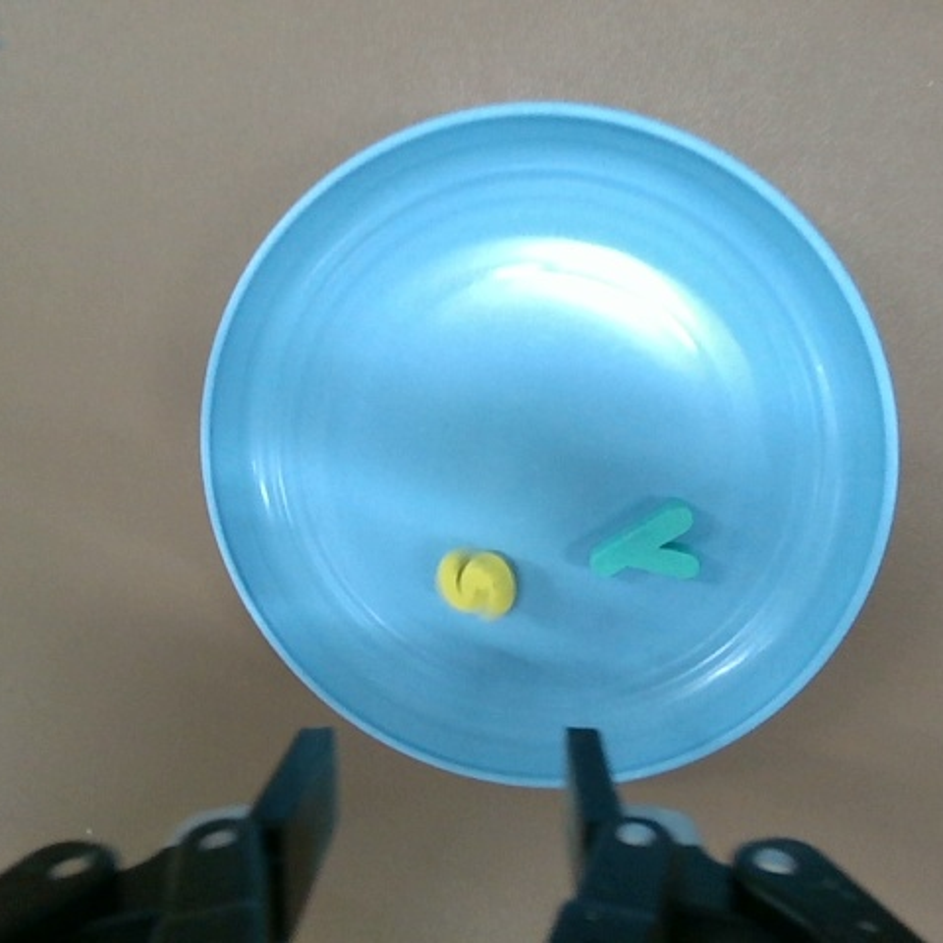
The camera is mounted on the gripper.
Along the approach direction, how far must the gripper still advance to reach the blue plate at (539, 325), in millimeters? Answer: About 70 millimeters
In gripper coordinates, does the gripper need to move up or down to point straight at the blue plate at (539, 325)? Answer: Up
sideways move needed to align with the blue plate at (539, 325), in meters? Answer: 0.023 meters to the right
